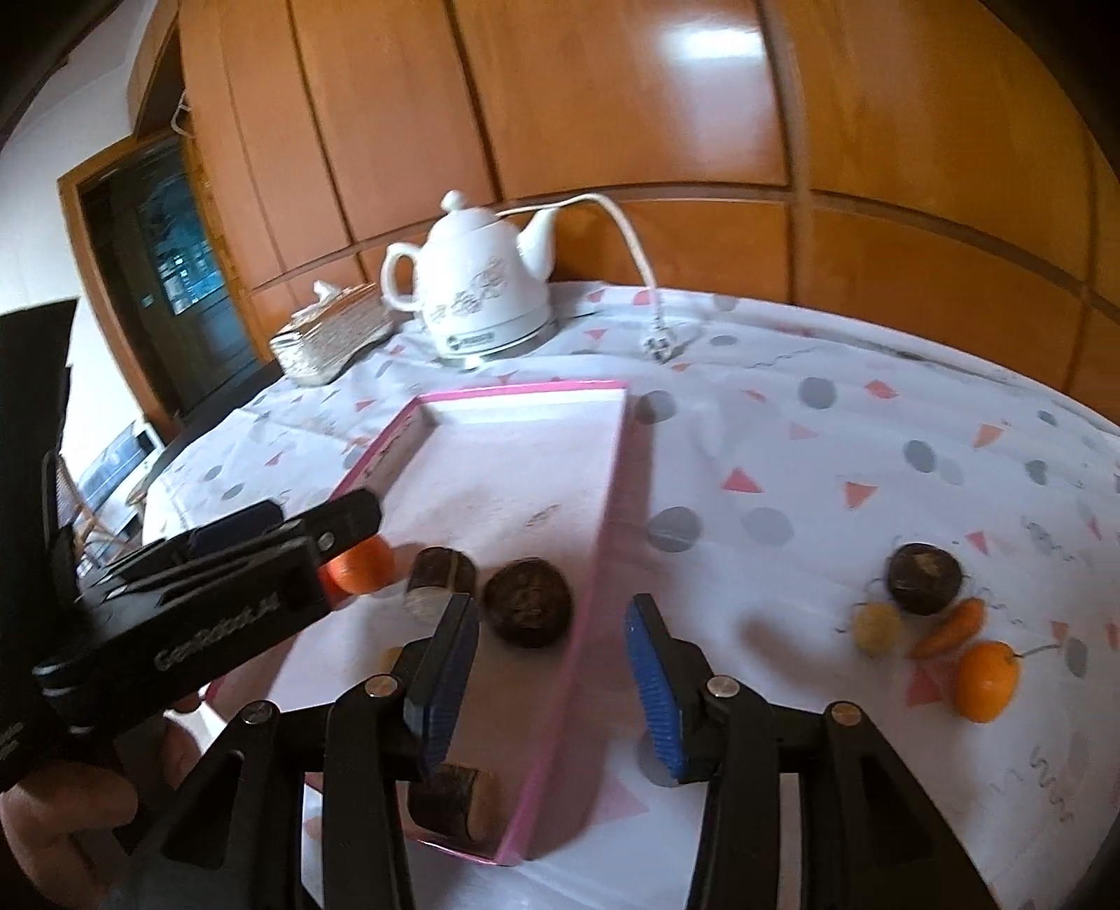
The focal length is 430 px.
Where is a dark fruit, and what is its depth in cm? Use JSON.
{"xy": [526, 601], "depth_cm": 18.3}
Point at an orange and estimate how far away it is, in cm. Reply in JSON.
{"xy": [363, 570], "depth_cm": 21.5}
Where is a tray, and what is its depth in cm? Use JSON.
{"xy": [499, 475], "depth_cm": 29.1}
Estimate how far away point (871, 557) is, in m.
0.188
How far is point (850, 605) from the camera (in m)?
0.171
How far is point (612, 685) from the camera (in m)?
0.170
